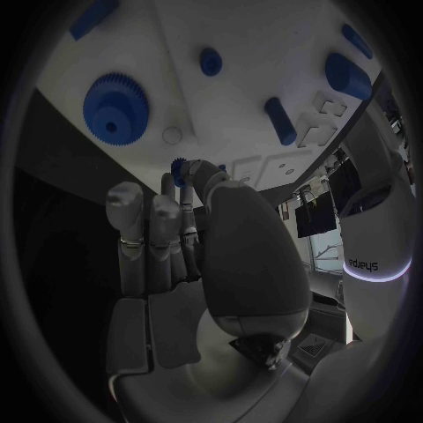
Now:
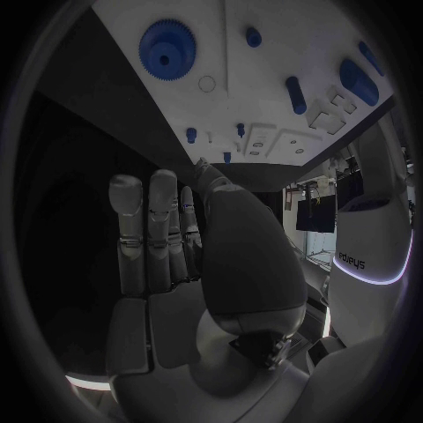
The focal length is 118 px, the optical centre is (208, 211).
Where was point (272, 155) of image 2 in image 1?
[261, 183]
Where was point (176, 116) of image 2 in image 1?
[149, 175]
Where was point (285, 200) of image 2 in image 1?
[282, 211]
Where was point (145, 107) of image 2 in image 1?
[116, 173]
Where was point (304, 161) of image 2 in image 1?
[296, 178]
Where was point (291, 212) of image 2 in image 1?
[290, 221]
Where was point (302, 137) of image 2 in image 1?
[291, 158]
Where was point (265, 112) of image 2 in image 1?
[246, 146]
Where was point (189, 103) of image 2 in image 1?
[159, 160]
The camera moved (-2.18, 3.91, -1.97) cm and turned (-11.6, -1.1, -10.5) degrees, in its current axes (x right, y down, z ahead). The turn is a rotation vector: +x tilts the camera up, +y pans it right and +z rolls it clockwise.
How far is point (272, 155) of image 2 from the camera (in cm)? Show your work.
Match in image 1: (261, 183)
Lens distortion: too large to triangulate
Estimated depth ≈ 28.5 cm
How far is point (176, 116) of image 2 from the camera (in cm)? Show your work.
Match in image 1: (149, 175)
Lens distortion: too large to triangulate
Estimated depth ≈ 18.3 cm
